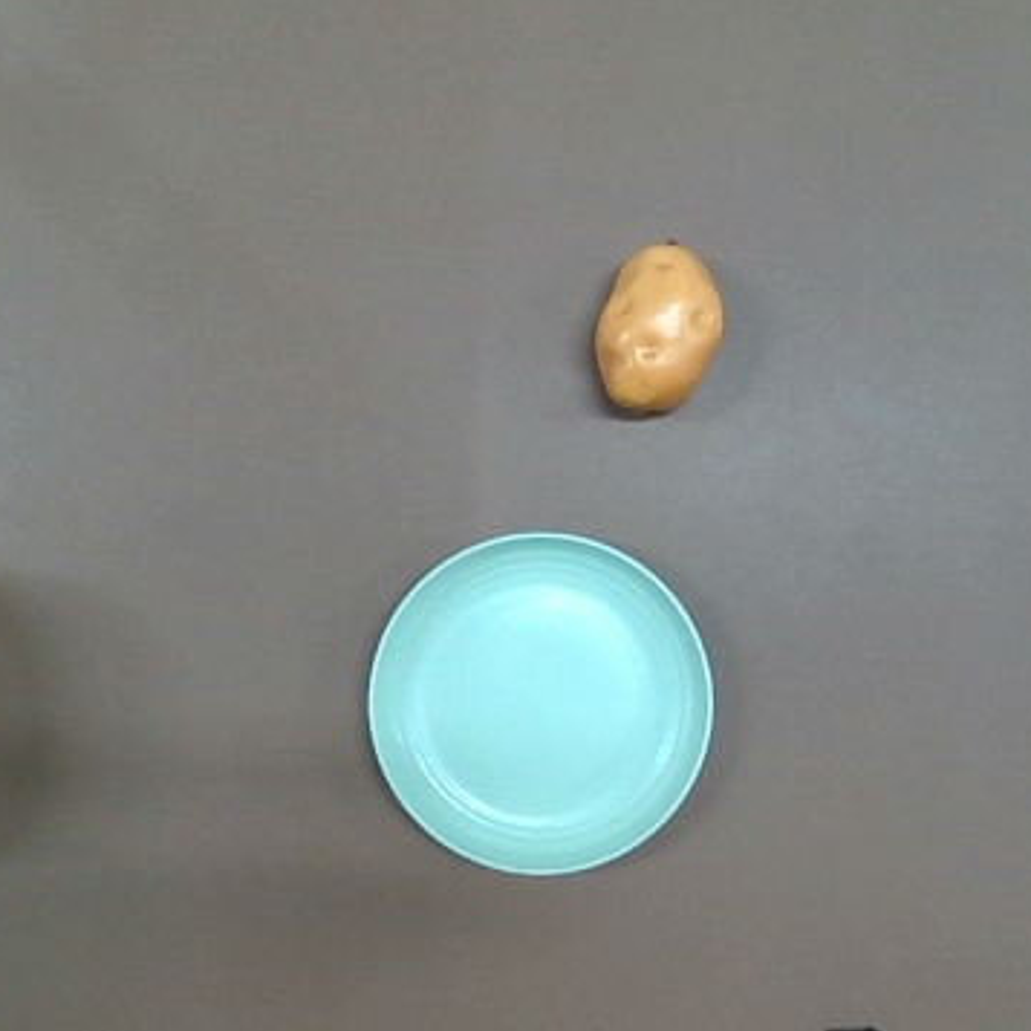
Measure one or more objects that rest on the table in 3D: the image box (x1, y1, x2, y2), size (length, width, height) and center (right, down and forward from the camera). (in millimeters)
- turquoise plate: [370, 534, 713, 875]; [193, 192, 20]; [15, 110, 646] mm

